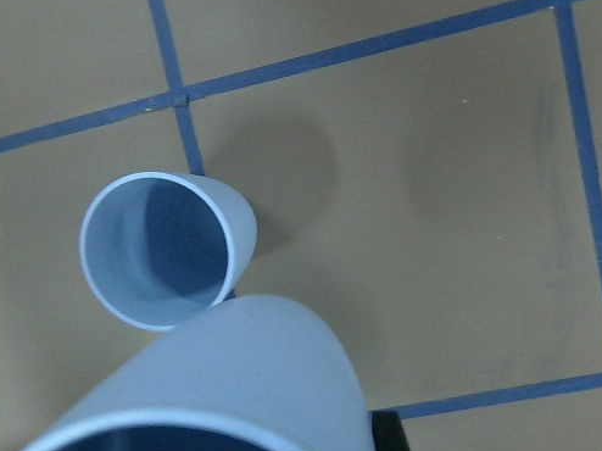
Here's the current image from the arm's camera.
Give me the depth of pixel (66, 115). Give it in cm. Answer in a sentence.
From the viewpoint of this photo, pixel (66, 115) is 38.6 cm away.

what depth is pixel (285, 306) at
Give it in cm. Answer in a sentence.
Seen from the camera, pixel (285, 306) lies at a depth of 20.1 cm.

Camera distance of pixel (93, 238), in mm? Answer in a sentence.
Pixel (93, 238) has a depth from the camera of 292 mm.

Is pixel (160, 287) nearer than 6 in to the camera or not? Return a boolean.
False

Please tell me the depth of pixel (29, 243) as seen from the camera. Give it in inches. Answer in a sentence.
Relative to the camera, pixel (29, 243) sits at a depth of 15.9 in.

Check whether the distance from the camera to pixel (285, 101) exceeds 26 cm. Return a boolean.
True

